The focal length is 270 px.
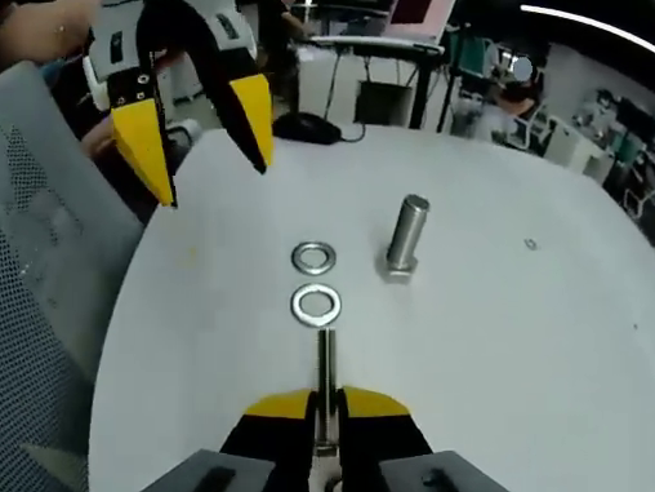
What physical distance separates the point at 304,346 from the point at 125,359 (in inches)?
5.16

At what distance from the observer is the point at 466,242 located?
254 mm

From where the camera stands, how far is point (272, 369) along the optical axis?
0.499 ft

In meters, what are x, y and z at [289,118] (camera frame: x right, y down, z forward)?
(-0.058, -0.203, 0.394)

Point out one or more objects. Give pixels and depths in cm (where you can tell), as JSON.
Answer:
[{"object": "threaded stud", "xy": [406, 235], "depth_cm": 18.7}, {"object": "thin metal rod", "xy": [325, 369]}, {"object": "white counter", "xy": [506, 385], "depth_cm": 14.6}]

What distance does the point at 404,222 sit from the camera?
0.182 meters

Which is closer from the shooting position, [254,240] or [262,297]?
[262,297]

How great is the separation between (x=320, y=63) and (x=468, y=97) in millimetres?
1364

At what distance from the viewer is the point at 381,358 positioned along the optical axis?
16.3cm

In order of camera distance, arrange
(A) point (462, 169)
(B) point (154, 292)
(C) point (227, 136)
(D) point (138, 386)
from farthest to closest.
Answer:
(C) point (227, 136) → (A) point (462, 169) → (B) point (154, 292) → (D) point (138, 386)

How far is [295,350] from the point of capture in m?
0.163

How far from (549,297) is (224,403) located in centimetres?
30.5

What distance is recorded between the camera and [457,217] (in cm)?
28.4

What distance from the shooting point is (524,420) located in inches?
4.89

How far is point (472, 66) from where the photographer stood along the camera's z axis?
1266mm

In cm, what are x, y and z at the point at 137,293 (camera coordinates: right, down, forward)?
(-15.6, 3.6, 18.1)

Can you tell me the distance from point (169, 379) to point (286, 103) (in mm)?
3157

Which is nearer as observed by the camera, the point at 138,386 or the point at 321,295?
the point at 138,386
